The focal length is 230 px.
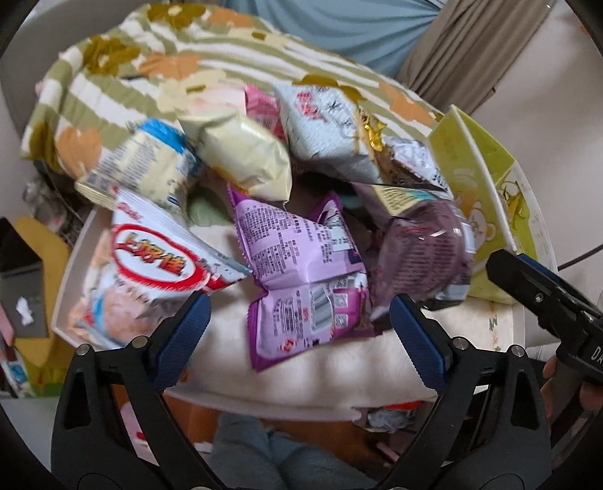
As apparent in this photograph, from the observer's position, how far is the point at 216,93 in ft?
0.96

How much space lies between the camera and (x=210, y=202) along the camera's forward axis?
0.720 ft

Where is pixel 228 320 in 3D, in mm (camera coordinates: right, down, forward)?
(-61, 74, 177)

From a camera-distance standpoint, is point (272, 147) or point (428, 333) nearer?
point (428, 333)

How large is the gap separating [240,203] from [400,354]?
21.4 cm

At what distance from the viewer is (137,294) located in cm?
10.3

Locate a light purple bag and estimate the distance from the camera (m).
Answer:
(302, 271), 0.133 m

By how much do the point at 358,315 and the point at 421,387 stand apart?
0.496 ft

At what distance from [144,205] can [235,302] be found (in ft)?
0.35

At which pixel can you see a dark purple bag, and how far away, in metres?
(422, 256), 0.134 metres

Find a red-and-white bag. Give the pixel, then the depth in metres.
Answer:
(158, 264), 0.119 metres

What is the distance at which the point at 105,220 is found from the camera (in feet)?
0.53

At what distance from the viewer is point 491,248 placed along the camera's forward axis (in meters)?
0.19

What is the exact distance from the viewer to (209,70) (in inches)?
23.45

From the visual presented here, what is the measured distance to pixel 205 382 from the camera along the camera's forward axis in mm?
143

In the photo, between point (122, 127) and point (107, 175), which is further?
point (122, 127)

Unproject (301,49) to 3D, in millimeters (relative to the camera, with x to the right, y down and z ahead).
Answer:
(-3, -817, 801)

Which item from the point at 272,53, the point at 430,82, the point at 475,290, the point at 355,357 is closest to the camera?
the point at 355,357

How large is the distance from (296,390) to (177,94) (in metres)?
0.75

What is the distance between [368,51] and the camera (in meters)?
1.10
